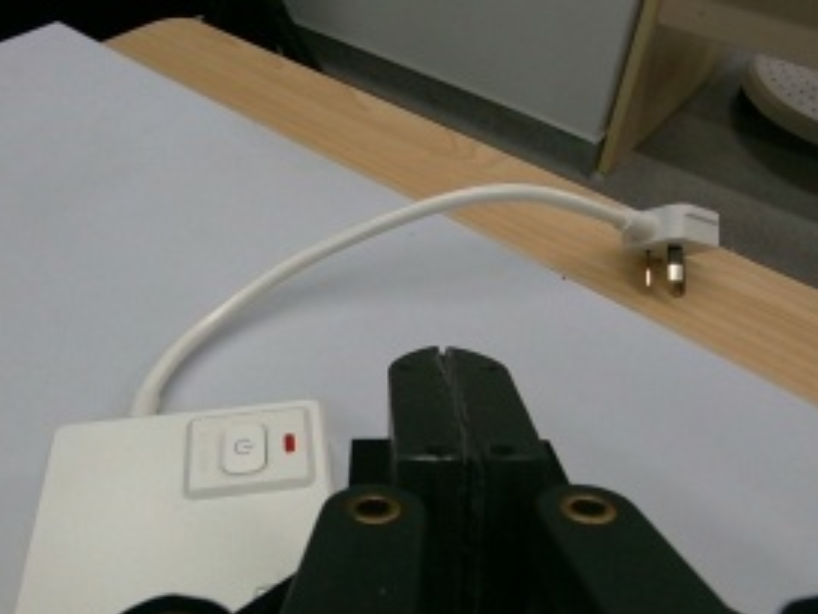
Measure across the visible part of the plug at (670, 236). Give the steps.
Physical size ~ 4.0 cm
Opposite edges: (645, 275), (692, 205)
Apparent size = sqrt((692 - 645)**2 + (275 - 205)**2) = 84 px
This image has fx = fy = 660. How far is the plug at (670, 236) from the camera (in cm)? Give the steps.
Distance from the camera = focal length * physical size / apparent size = 660 * 4.0 / 84 = 31.4 cm
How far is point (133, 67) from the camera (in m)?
0.412
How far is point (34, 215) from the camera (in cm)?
31.4
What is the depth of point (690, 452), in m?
0.230
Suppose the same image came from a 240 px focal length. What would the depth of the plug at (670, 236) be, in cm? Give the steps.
Distance from the camera = focal length * physical size / apparent size = 240 * 4.0 / 84 = 11.4 cm
